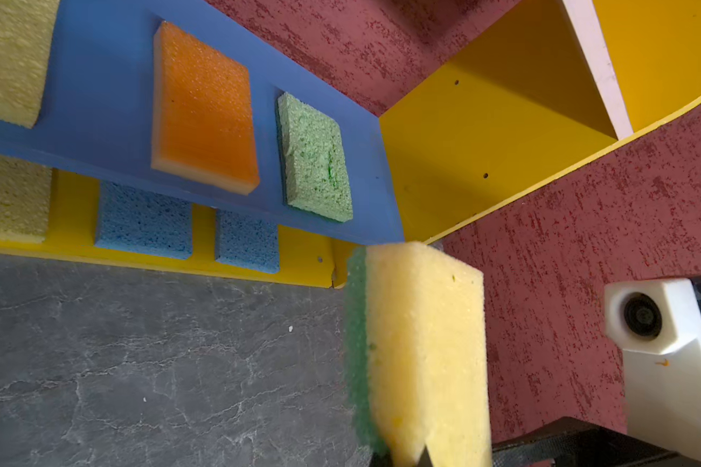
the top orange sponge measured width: 7.3 cm
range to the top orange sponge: 26.5 cm
